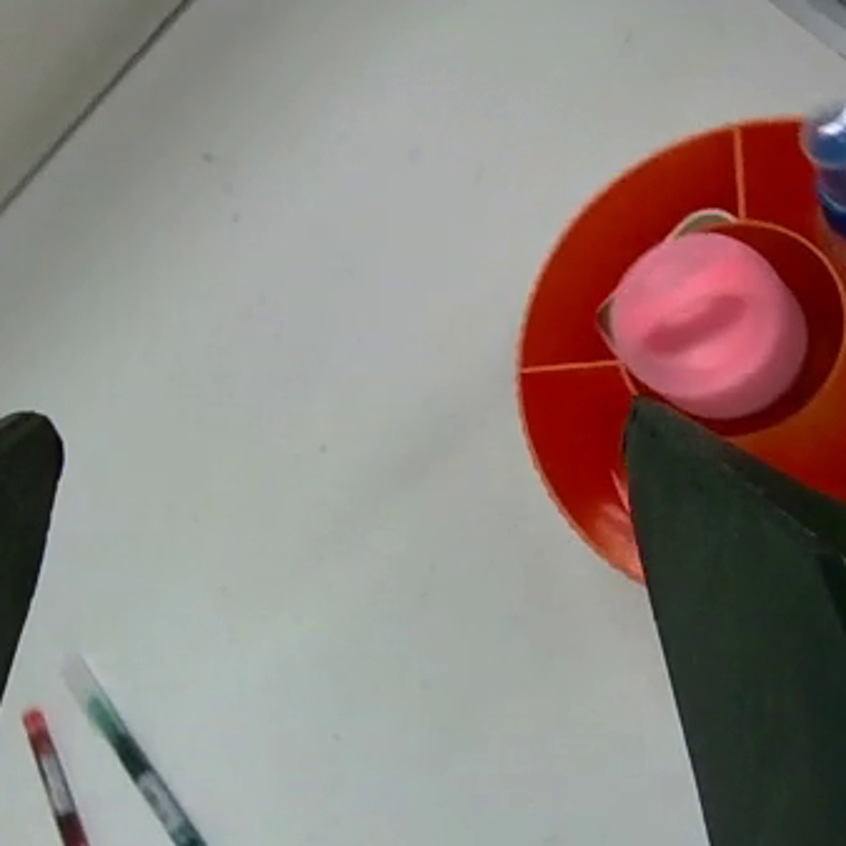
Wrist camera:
To line up with the thin red pen at x=53, y=779, the gripper should sidestep left.
With respect to the green pen at x=81, y=679, the fingertips show up on the right side of the frame.
